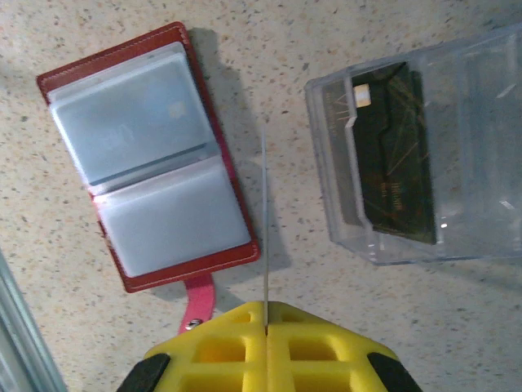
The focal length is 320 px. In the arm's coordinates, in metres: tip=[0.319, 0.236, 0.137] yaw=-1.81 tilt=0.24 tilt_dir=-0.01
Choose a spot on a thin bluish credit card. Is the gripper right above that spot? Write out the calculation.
Thin bluish credit card: at (266, 221)
Spot straight below the gripper: (276, 208)
Error right in the image ~ -0.006 m
Error up in the image ~ -0.009 m
Image right, in the arm's axes = (cos(yaw), sin(yaw)) = (cos(-1.81), sin(-1.81)) = (-0.237, -0.972)
Image up, in the arm's axes = (-sin(yaw), cos(yaw)) = (0.972, -0.237)
Move = error right * image right + error up * image up = -0.006 * (-0.237, -0.972) + (-0.009) * (0.972, -0.237) = (-0.007, 0.008) m
Target = tip + move = (0.319, 0.236) + (-0.007, 0.008) = (0.312, 0.244) m
Length of the move = sqrt((-0.007)**2 + 0.008**2) = 0.011 m
Lined up (within 0.02 m)? 0.011 < 0.02, so yes
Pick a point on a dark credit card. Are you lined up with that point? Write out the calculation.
Dark credit card: at (391, 148)
Spot straight below the gripper: (276, 208)
Error right in the image ~ 0.061 m
Error up in the image ~ 0.043 m
Image right, in the arm's axes = (cos(yaw), sin(yaw)) = (cos(-1.81), sin(-1.81)) = (-0.237, -0.972)
Image up, in the arm's axes = (-sin(yaw), cos(yaw)) = (0.972, -0.237)
Move = error right * image right + error up * image up = 0.061 * (-0.237, -0.972) + 0.043 * (0.972, -0.237) = (0.027, -0.069) m
Target = tip + move = (0.319, 0.236) + (0.027, -0.069) = (0.346, 0.167) m
Length of the move = sqrt(0.027**2 + (-0.069)**2) = 0.074 m
Lined up (within 0.02 m)? 0.074 >= 0.02, so no
